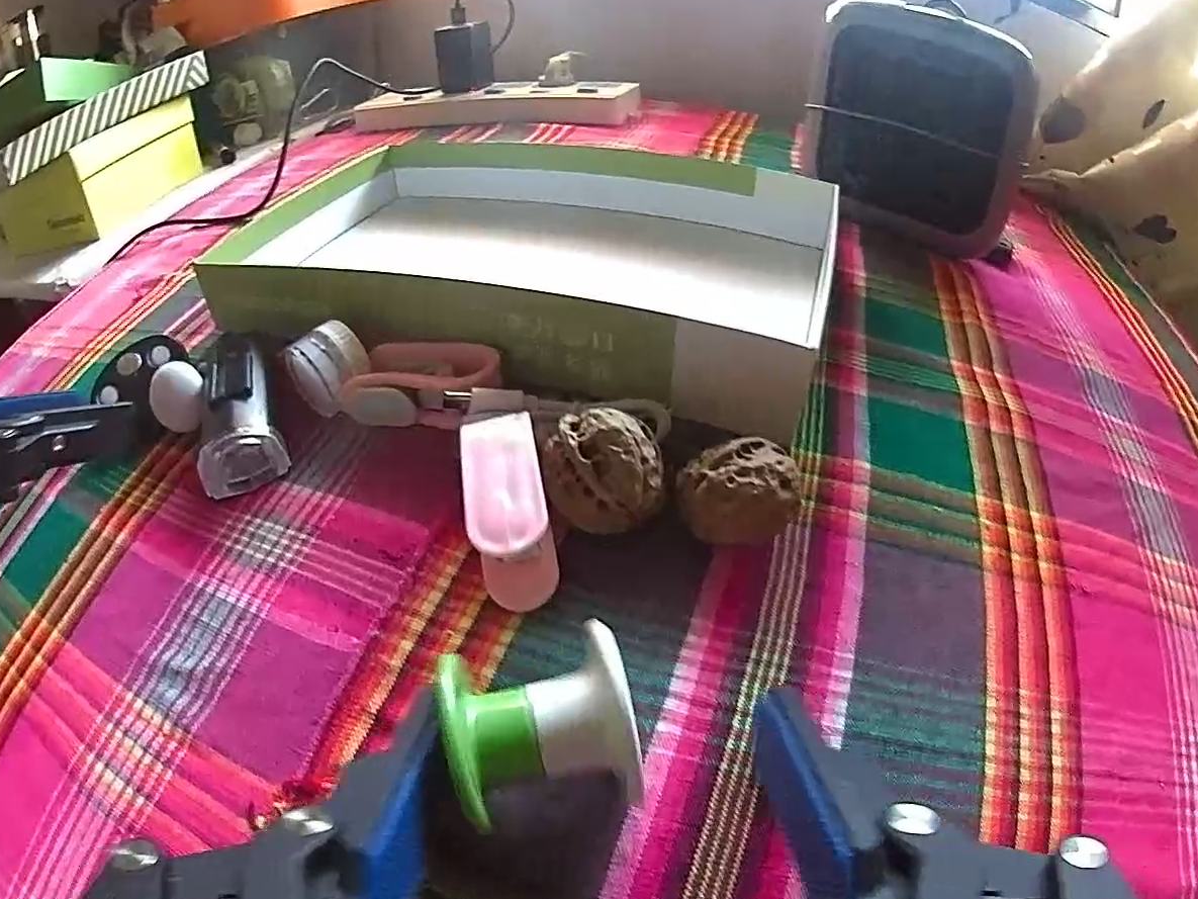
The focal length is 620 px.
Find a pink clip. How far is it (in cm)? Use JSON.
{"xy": [502, 489], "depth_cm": 13.3}
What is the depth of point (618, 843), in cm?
10.8
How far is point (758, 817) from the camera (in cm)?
11.0
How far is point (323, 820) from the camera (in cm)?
7.3
